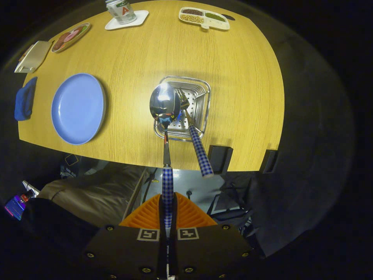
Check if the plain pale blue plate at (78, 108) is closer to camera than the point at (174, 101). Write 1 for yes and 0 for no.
0
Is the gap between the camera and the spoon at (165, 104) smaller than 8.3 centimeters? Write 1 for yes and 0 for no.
0
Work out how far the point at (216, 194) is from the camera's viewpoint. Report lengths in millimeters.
1127 millimeters
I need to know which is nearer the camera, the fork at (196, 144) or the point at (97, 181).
The fork at (196, 144)
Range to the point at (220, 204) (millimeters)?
1020 millimeters
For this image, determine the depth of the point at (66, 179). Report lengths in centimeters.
29.2 centimeters
